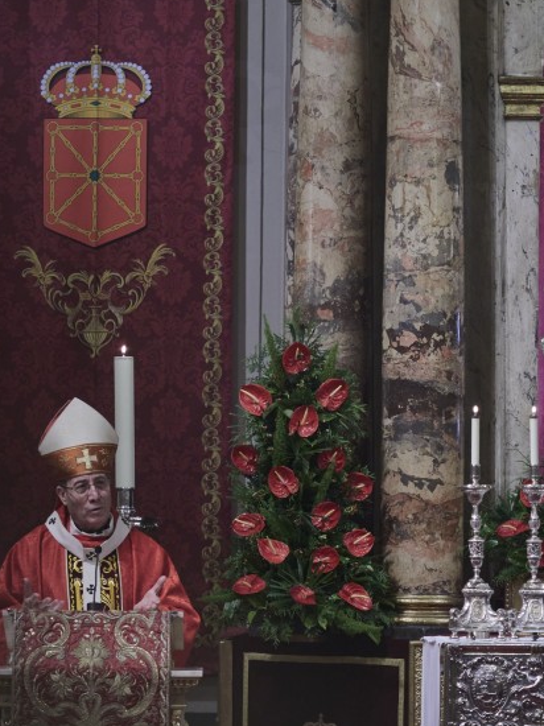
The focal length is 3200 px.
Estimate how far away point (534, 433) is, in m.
11.805
